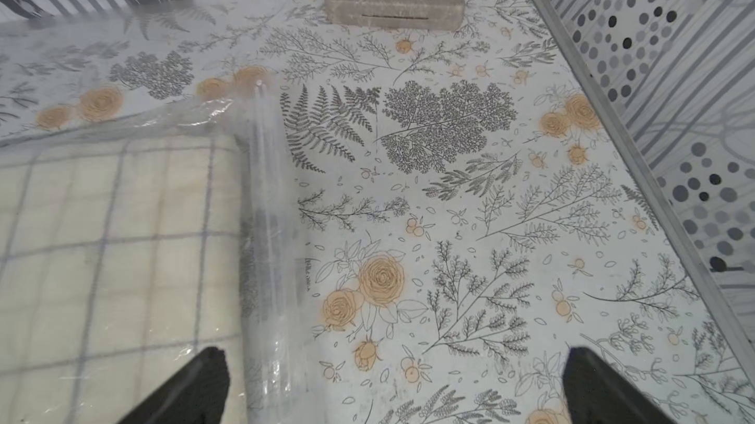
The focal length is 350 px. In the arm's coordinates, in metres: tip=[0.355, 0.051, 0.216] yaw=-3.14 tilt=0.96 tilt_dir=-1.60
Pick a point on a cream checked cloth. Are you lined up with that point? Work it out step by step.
Cream checked cloth: pixel (62, 233)
Where the gripper would land if lowered straight down: (385, 370)
Error right in the picture ≈ -0.230 m
Error up in the picture ≈ 0.077 m
Picture right, in the arm's axes = (cos(yaw), sin(yaw)) = (cos(-3.14), sin(-3.14)) = (-1.000, -0.002)
Picture up, in the arm's axes = (-sin(yaw), cos(yaw)) = (0.002, -1.000)
Move = error right × picture right + error up × picture up = -0.230 × (-1.000, -0.002) + 0.077 × (0.002, -1.000) = (0.230, -0.077) m
Target = tip + move = (0.355, 0.051) + (0.230, -0.077) = (0.585, -0.026) m
Length of the move = √(0.230² + (-0.077)²) = 0.243 m
Lined up (within 0.02 m)? 0.243 ≥ 0.02, so no
